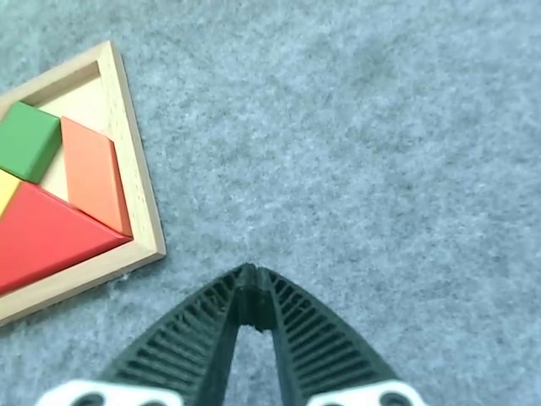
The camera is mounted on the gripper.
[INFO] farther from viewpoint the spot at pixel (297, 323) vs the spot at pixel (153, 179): the spot at pixel (153, 179)
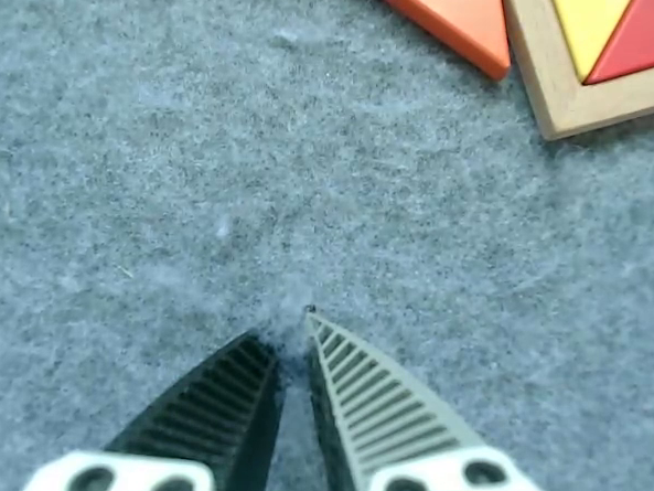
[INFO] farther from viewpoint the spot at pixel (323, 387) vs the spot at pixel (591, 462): the spot at pixel (591, 462)
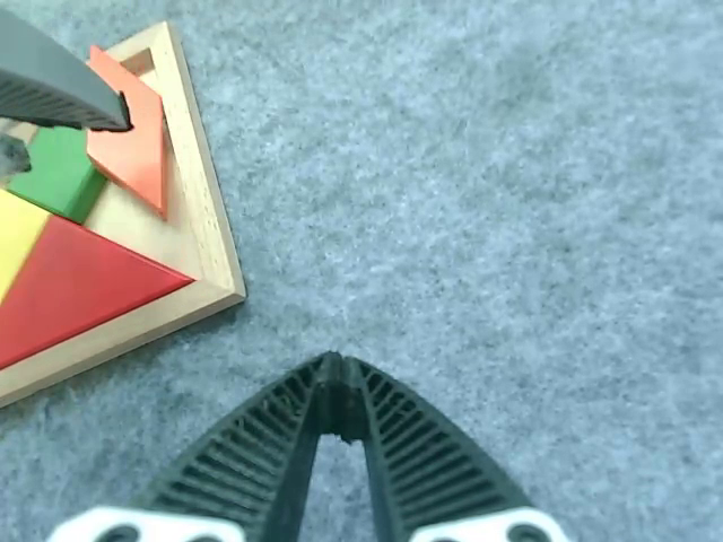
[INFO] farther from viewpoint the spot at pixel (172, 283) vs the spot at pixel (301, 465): the spot at pixel (172, 283)
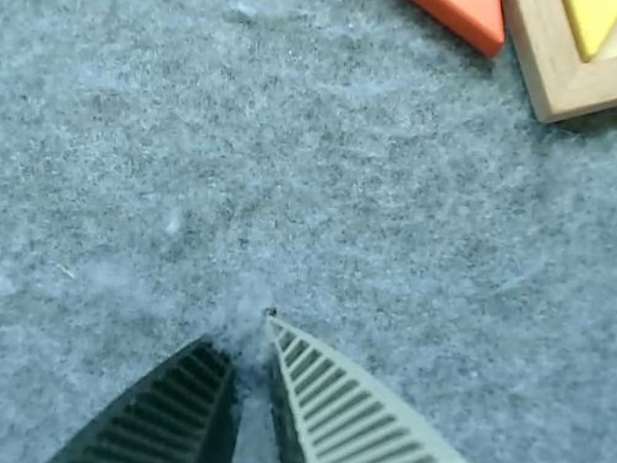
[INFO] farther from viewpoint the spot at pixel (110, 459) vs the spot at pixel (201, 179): the spot at pixel (201, 179)
